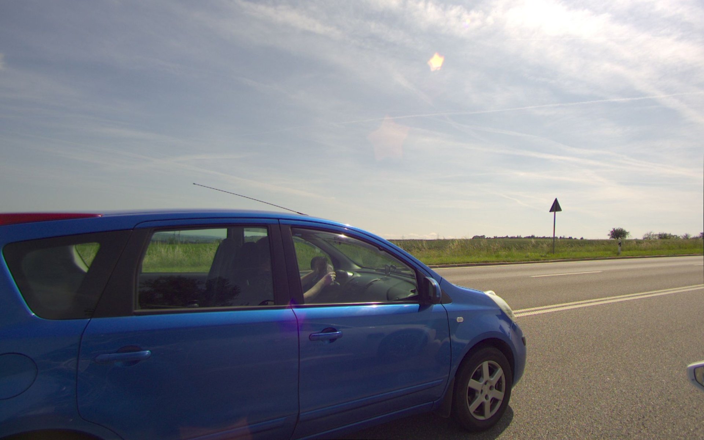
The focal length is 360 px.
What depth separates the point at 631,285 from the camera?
9.52 m

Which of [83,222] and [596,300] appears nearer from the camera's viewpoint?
[83,222]

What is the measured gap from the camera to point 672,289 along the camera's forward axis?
8.83 meters

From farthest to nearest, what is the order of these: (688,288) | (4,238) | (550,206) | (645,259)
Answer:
(550,206) → (645,259) → (688,288) → (4,238)

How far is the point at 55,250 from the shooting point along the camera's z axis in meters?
1.58

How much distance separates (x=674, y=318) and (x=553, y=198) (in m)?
15.3

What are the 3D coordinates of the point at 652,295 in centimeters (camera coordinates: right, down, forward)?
(670, 158, 811)

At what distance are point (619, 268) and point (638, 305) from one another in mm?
7806

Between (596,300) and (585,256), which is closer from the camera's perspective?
(596,300)

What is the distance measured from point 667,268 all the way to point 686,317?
9.71 m

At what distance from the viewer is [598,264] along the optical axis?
49.1ft

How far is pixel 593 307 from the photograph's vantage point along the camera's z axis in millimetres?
6744

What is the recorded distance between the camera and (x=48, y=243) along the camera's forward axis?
1539 mm

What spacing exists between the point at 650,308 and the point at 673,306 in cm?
77

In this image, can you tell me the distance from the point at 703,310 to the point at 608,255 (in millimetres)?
15121

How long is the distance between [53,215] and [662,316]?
8201 mm

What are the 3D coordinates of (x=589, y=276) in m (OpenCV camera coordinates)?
(7.24, 1.59, 11.14)

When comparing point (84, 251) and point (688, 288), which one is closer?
point (84, 251)

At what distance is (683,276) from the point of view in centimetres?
1149

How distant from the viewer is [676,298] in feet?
25.7

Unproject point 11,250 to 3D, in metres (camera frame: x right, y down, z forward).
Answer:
(-1.43, 0.11, 1.51)

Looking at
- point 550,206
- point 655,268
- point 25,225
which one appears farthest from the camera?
point 550,206

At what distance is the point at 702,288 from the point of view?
911 centimetres
